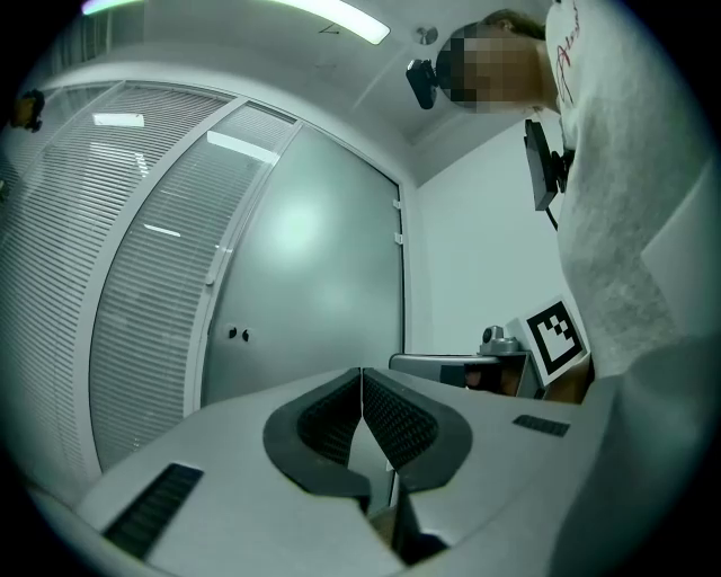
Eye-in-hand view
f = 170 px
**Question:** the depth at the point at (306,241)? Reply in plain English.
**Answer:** From the lens, the point at (306,241) is about 69.2 centimeters away.

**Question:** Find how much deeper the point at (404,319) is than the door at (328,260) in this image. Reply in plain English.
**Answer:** Relative to the door at (328,260), the point at (404,319) is further back by 15.3 centimeters.

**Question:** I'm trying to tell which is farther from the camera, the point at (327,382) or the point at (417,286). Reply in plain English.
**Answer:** Of the point at (327,382) and the point at (417,286), the one with the larger depth is the point at (417,286).

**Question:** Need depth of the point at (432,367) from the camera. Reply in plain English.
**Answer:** The point at (432,367) lies at roughly 13.7 centimeters from the camera.

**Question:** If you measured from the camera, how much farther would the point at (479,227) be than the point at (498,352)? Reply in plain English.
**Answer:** Along the optical axis, the point at (479,227) is offset behind the point at (498,352) by 77.4 centimeters.

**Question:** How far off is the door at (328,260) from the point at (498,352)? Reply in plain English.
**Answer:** Straight-line distance, the point at (498,352) to the door at (328,260): 68.4 centimeters.

